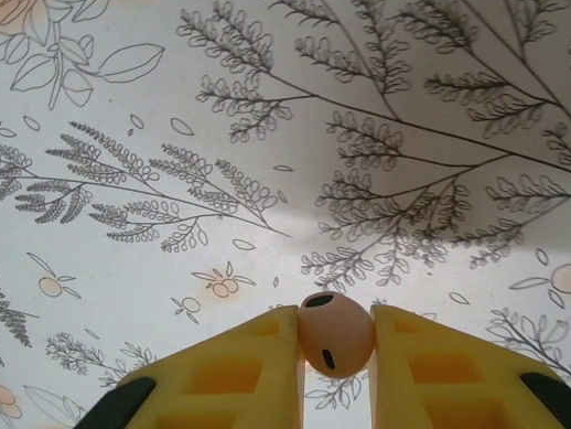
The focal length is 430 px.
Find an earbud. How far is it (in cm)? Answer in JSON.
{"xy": [335, 329], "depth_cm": 7.8}
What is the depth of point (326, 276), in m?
0.121
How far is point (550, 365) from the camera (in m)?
0.117
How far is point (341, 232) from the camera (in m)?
0.115
